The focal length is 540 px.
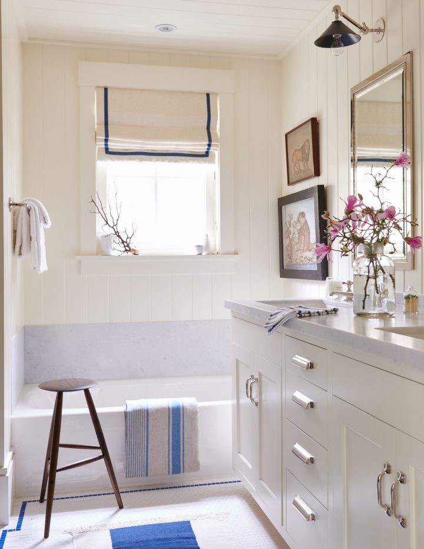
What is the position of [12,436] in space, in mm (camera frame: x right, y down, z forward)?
(-975, 791, 2627)

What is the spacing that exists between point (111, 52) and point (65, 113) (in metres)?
0.48

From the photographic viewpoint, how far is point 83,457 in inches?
106

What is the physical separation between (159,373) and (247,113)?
177 cm

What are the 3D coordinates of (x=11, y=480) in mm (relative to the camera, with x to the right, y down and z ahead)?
(-931, 958, 2494)

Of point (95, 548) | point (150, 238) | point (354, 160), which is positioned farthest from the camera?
point (150, 238)

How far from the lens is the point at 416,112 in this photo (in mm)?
2049

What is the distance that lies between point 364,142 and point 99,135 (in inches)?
64.6

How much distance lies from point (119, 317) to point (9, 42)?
64.1 inches

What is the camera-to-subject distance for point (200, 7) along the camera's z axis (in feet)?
9.27

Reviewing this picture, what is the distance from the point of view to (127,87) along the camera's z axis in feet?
10.9

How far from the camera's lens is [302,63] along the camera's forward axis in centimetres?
318

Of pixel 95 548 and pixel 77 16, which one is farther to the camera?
pixel 77 16

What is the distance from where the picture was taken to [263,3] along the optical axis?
9.10ft

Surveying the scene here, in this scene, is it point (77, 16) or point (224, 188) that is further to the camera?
point (224, 188)

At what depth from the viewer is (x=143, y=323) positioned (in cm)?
337

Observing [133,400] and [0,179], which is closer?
[0,179]

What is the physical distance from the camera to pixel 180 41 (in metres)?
3.26

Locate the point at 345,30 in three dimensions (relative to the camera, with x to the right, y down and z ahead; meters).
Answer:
(0.55, -0.99, 2.19)

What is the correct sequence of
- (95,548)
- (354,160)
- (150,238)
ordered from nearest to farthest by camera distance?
(95,548) < (354,160) < (150,238)

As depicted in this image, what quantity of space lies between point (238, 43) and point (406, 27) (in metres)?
1.41

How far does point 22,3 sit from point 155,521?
261cm

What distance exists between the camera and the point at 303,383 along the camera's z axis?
5.71ft
